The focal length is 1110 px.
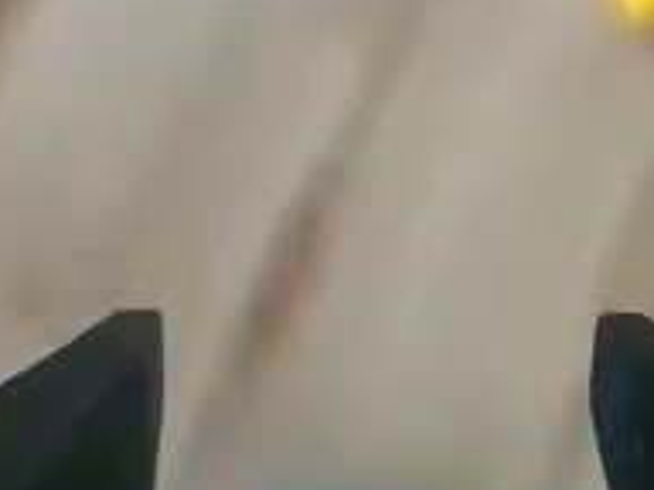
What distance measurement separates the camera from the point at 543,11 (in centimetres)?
32.8

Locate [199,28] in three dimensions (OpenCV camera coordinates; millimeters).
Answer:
(-35, -60, 301)

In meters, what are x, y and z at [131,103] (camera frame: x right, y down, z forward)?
(-0.053, -0.039, 0.297)

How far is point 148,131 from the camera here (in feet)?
0.98

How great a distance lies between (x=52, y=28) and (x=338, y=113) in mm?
82

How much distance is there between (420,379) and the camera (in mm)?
322

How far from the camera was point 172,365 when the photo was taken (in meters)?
0.30

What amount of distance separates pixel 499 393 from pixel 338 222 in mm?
70

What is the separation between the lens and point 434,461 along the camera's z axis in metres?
0.32

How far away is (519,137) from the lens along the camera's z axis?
327mm

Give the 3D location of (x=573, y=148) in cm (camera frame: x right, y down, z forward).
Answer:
(7.4, -2.9, 33.1)

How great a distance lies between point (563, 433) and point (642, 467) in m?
0.24

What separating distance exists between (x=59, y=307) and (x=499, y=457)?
134mm

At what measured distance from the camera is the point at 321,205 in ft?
1.02

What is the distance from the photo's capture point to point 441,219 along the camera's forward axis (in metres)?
0.32

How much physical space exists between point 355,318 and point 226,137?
63mm

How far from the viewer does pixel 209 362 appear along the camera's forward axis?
305mm
